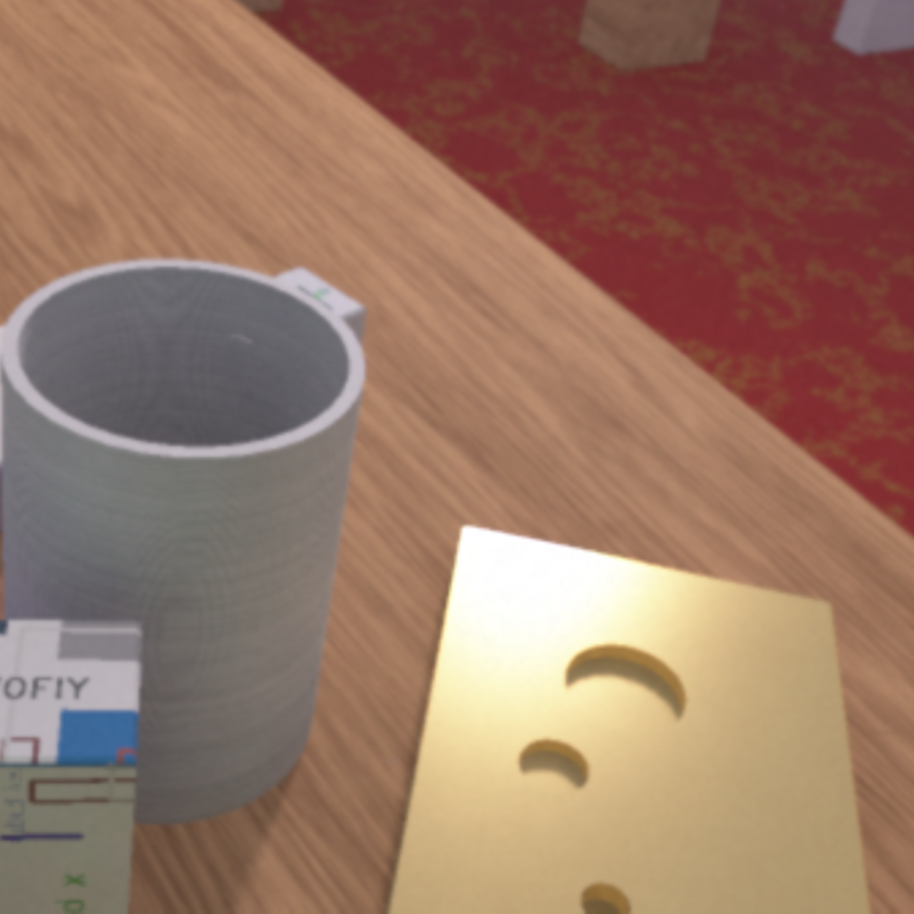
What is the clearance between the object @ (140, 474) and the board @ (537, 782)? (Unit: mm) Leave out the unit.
25
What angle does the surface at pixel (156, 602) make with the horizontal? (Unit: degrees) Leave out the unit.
90
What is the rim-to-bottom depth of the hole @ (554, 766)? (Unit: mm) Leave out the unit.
4
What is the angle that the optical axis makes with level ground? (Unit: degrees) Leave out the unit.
36
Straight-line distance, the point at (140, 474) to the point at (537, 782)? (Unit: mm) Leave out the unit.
122
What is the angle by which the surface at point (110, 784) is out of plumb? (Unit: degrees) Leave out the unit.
0
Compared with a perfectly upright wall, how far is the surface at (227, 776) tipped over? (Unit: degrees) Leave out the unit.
0
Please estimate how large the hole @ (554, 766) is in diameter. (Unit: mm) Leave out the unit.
16
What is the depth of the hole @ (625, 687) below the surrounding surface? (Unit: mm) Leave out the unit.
5
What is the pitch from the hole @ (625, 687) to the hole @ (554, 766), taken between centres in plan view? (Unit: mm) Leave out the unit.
33
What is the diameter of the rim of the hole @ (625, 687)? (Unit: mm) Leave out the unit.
30
